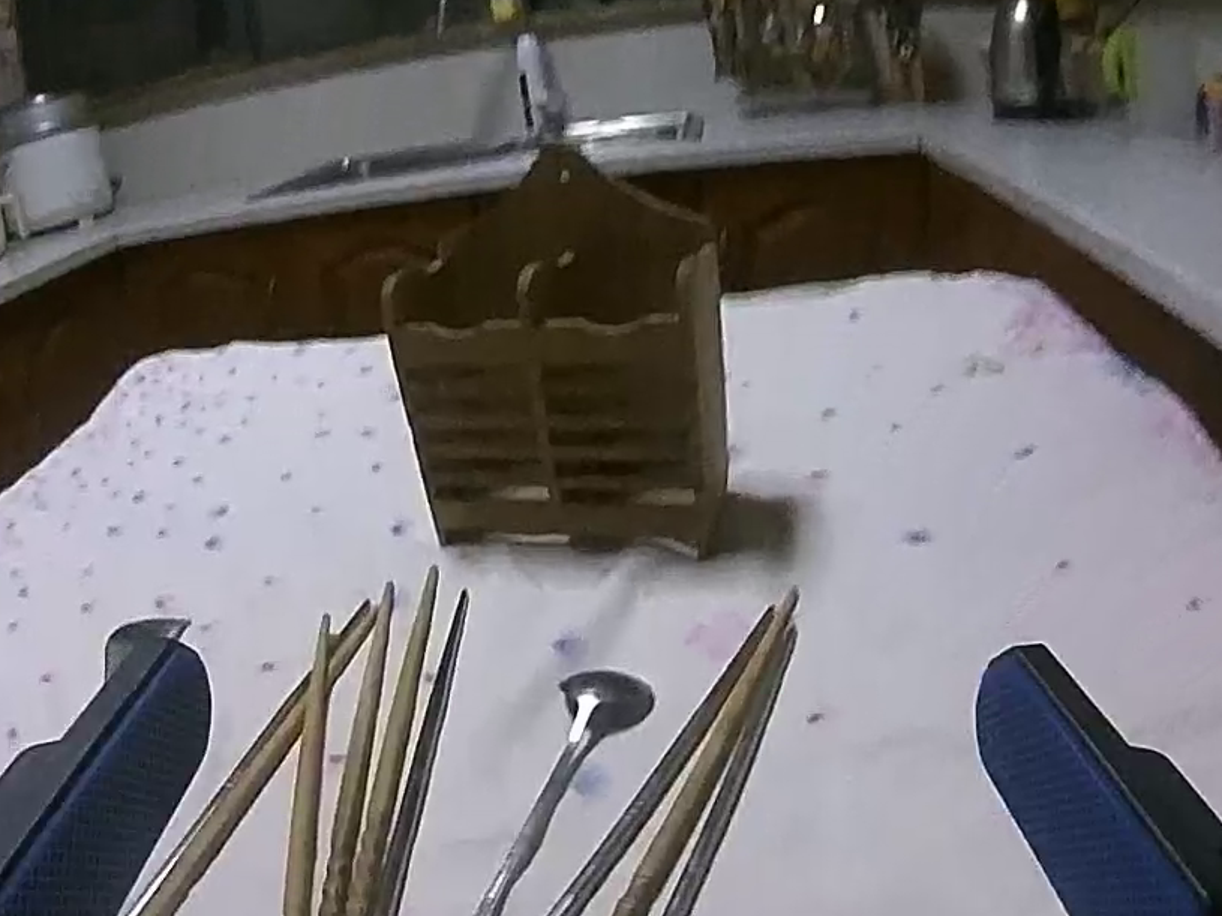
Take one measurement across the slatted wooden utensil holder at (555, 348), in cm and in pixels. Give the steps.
True span ≈ 18.6 cm
Edges: (548, 149), (558, 537)
Apparent span = √((558 - 548)² + (537 - 149)²) = 388 px
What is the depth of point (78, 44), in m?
2.090
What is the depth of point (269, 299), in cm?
153.9
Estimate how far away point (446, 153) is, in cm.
178.8
